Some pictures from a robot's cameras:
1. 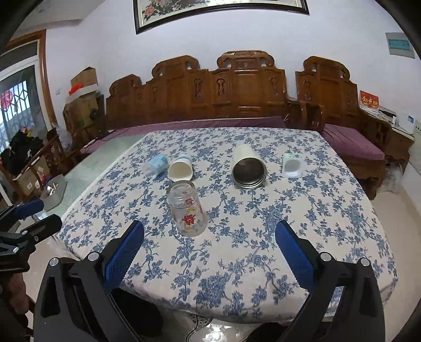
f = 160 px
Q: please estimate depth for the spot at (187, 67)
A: 1.340 m.
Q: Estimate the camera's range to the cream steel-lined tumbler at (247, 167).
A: 0.430 m.
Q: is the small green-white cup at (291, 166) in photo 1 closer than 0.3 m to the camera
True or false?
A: False.
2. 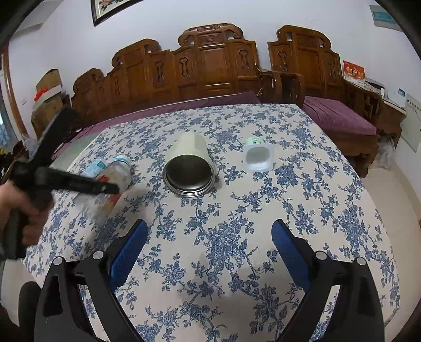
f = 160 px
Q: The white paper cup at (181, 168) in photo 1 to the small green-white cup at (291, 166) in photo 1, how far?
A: 0.320 m.
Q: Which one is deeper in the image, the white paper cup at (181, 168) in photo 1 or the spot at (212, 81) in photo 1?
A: The spot at (212, 81) in photo 1.
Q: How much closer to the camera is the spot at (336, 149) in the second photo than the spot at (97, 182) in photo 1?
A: 0.199 m.
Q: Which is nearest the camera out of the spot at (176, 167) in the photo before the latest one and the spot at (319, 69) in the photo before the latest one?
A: The spot at (176, 167) in the photo before the latest one.
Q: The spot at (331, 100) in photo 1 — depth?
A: 1.067 m.
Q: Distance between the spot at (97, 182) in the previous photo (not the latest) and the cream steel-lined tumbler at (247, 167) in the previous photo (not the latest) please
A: 0.576 m.
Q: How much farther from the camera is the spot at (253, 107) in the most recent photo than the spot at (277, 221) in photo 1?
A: 0.287 m.
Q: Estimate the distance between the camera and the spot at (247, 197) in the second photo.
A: 0.286 m.
